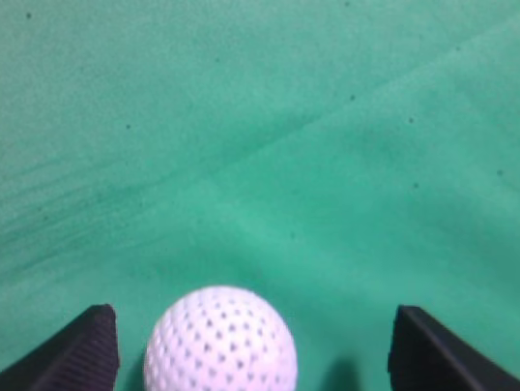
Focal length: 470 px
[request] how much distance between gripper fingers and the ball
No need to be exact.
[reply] It's 14 mm.
